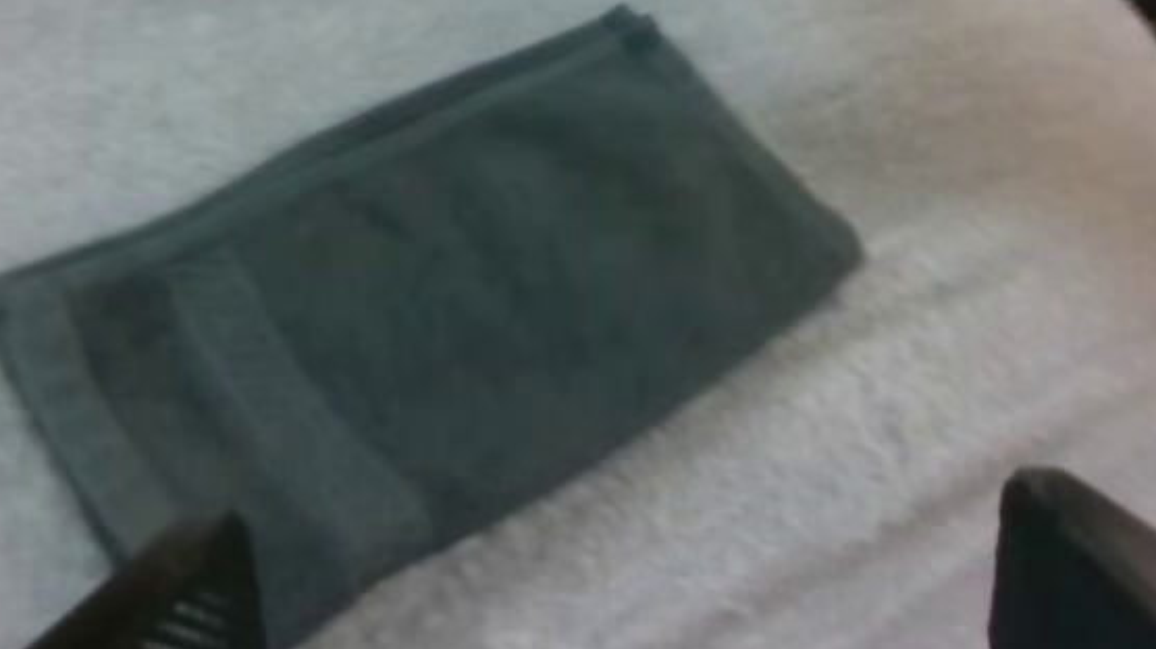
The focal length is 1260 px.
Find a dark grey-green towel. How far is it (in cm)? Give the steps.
Location: (429, 315)
Edges: (332, 130), (539, 496)
Apparent size = sqrt((539 - 332)^2 + (496 - 130)^2) = 420 px
True size ≈ 12.8 cm
Depth = focal length * true size / apparent size = 1260 * 12.8 / 420 = 38.4 cm
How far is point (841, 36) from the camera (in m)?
0.50
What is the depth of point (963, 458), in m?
0.41
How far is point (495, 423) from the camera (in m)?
0.36
